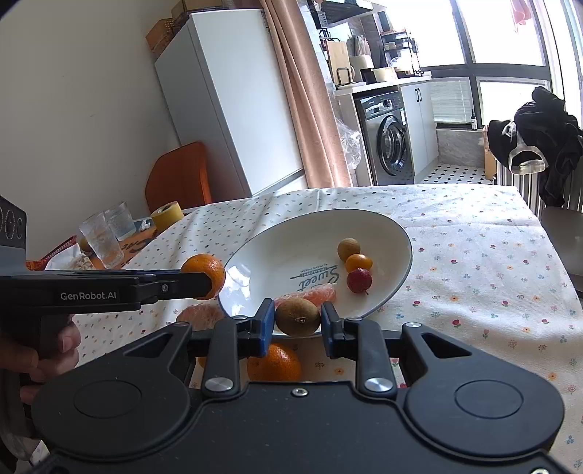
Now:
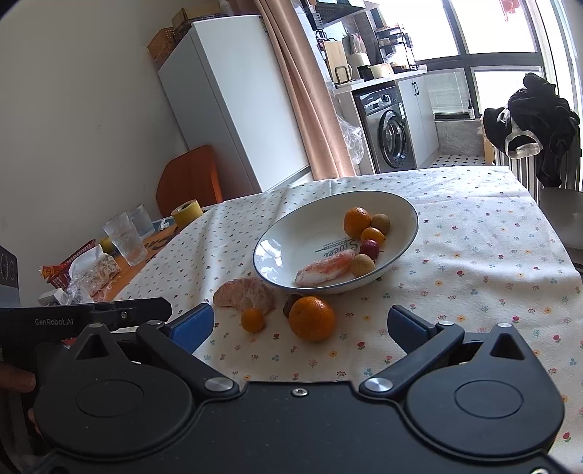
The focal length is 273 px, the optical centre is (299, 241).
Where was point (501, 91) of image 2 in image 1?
[505, 102]
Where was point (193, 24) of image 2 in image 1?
[191, 15]
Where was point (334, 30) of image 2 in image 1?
[339, 30]
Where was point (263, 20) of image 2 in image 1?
[265, 15]
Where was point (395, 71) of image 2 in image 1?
[399, 76]
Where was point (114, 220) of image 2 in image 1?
[91, 220]
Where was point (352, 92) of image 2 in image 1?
[352, 95]
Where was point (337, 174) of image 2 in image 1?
[332, 179]
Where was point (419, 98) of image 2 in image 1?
[422, 105]
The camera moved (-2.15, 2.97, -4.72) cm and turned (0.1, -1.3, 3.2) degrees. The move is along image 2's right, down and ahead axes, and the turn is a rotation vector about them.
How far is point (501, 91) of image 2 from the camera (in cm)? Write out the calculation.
Match in image 1: (505, 102)
Lens distortion: too large to triangulate
Depth by eye ≈ 172.5 cm
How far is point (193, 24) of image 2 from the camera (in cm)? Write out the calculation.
Match in image 1: (191, 15)
Lens distortion: too large to triangulate
Depth by eye ≈ 80.3 cm
